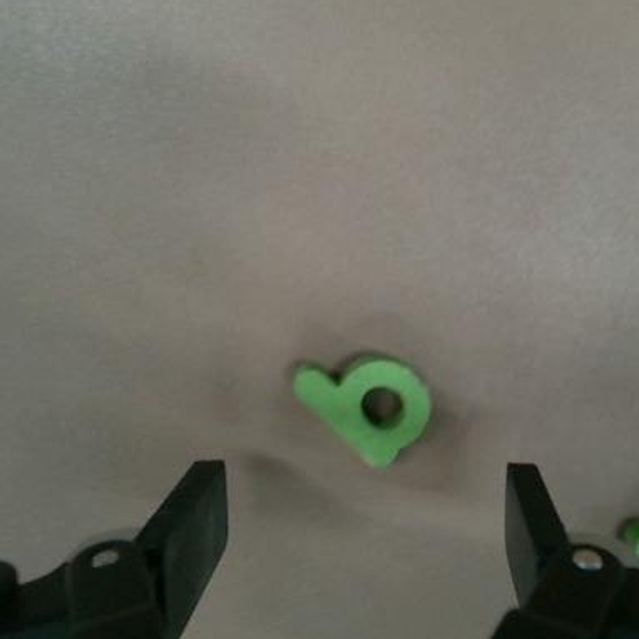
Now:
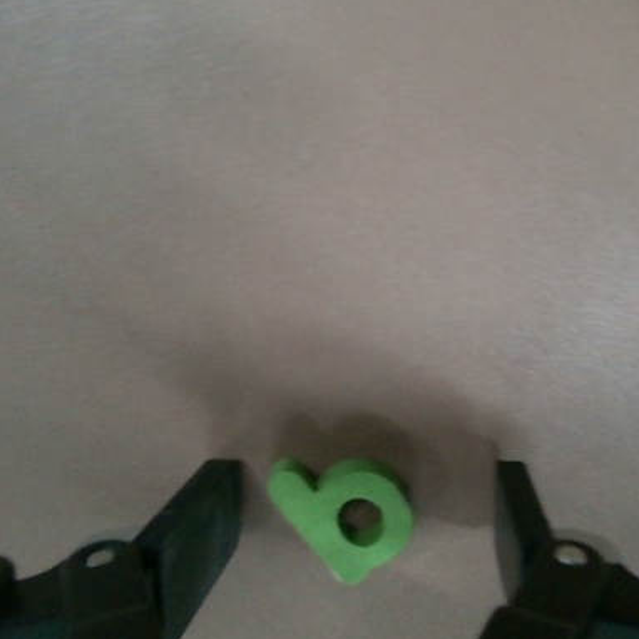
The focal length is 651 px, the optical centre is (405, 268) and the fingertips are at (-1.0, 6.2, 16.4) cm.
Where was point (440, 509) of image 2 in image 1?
[454, 399]
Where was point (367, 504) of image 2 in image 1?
[386, 391]
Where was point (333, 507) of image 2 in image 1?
[356, 398]
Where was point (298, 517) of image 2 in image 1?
[325, 411]
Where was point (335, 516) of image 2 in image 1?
[359, 405]
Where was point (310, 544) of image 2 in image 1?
[339, 434]
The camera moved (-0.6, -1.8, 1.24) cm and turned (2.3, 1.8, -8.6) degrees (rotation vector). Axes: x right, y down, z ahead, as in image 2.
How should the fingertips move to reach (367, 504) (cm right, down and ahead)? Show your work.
Same point in image 1: (386, 391)
Lens distortion: small
With the camera's turn undone = (386, 391) rotated by (-2.3, -1.8, 8.6) degrees = (345, 413)
Shift in y = 413 - 504 = -91 px
Pixels from centre = 413 - 268 = 145 px
Depth = (focal length · move down - pixels from centre · move ahead) / shift = (651 · (-1.8) - 145 · 1.24) / (-91) = (-1171.8 - 179.8) / (-91) = -1351.6 / (-91) = 14.9 cm
Right of the camera = (x - centre x) · depth / focal length = (367 - 405) · 14.9 / 651 = -0.9 cm
Down from the camera = (y - centre y) · depth / focal length = (504 - 268) · 14.9 / 651 = 5.4 cm
From the fingertips = (right, down, depth) - fingertips = (-0.9, 5.4, 14.9) - (-1.0, 6.2, 16.4) = (0.1, -0.8, -1.5) cm
Would closing now pinch that exact spot? yes
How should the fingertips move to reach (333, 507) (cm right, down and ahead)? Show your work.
Same point in image 1: (356, 398)
Lens distortion: small
With the camera's turn undone = (356, 398) rotated by (-2.3, -1.8, 8.6) degrees = (314, 415)
Shift in y = 415 - 507 = -92 px
Pixels from centre = 415 - 268 = 147 px
Depth = (focal length · move down - pixels from centre · move ahead) / shift = (651 · (-1.8) - 147 · 1.24) / (-92) = (-1171.8 - 182.28) / (-92) = -1354.08 / (-92) = 14.7 cm
Right of the camera = (x - centre x) · depth / focal length = (333 - 405) · 14.7 / 651 = -1.6 cm
Down from the camera = (y - centre y) · depth / focal length = (507 - 268) · 14.7 / 651 = 5.4 cm
From the fingertips = (right, down, depth) - fingertips = (-1.6, 5.4, 14.7) - (-1.0, 6.2, 16.4) = (-0.6, -0.8, -1.7) cm
Would closing now pinch that exact spot? yes
